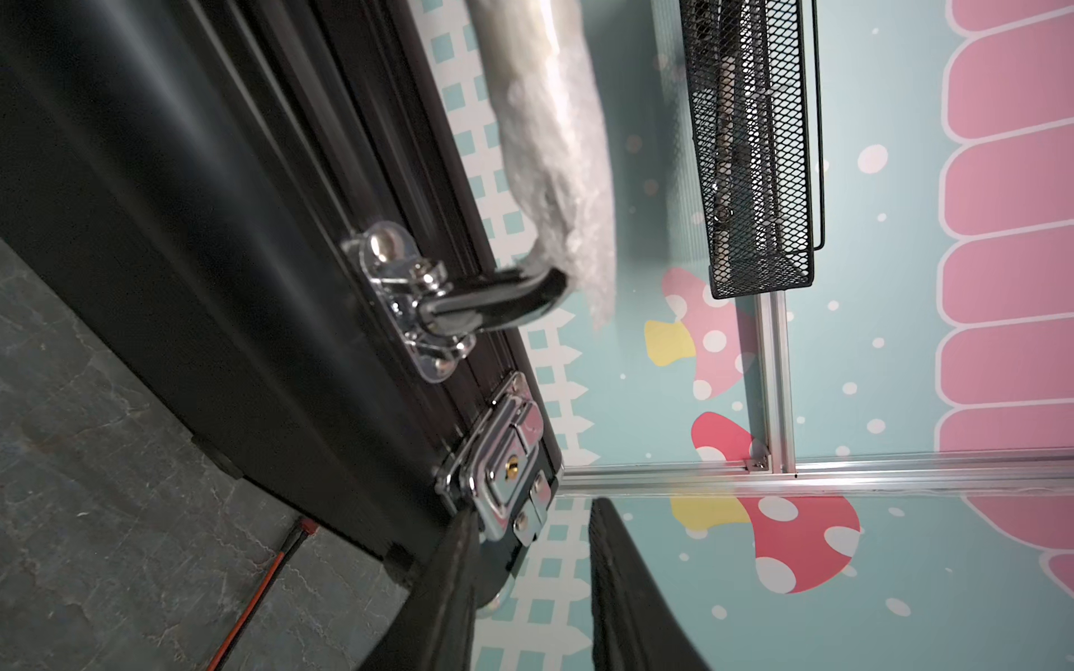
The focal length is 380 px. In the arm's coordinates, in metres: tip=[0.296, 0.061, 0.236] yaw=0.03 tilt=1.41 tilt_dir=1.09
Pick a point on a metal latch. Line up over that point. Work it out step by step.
Metal latch: at (494, 473)
Going straight down, the gripper lands at: (4, 549)
Gap right in the image: about 0.013 m
Gap up in the image: about 0.019 m
Image right, in the arm's axes = (cos(yaw), sin(yaw)) = (cos(0.03), sin(0.03)) = (1.000, 0.030)
Image up, in the arm's axes = (-sin(yaw), cos(yaw)) = (-0.030, 1.000)
Move = gap right * image right + gap up * image up = 0.013 * (1.000, 0.030) + 0.019 * (-0.030, 1.000) = (0.012, 0.019) m
Target = tip + move = (0.296, 0.061) + (0.012, 0.019) = (0.308, 0.080) m
Distance to move = sqrt(0.012^2 + 0.019^2) = 0.022 m
Lined up already (within 0.02 m)? 0.022 >= 0.02, so no
